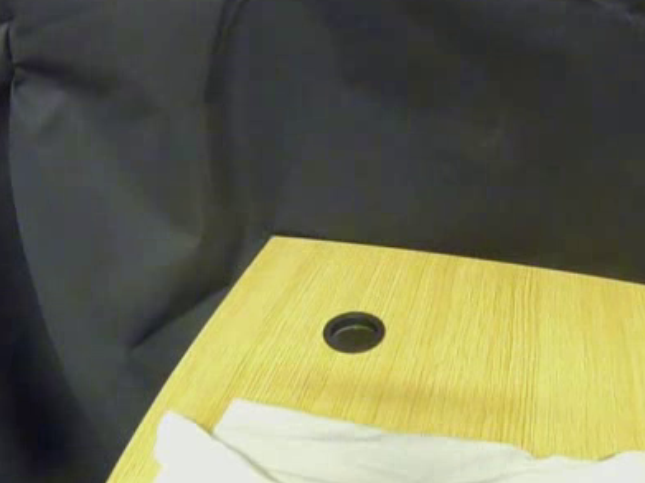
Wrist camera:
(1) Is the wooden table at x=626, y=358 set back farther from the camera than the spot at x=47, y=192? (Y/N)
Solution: N
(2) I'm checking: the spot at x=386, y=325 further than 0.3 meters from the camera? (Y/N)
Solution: Y
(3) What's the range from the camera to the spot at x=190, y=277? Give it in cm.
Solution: Estimated at 54.5 centimeters.
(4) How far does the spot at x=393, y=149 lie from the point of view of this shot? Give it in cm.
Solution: The spot at x=393, y=149 sits about 49.6 centimeters away.
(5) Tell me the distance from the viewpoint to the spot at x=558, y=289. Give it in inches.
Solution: 19.6 inches from the camera.
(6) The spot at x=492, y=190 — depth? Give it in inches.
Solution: Its depth is about 19.1 inches.
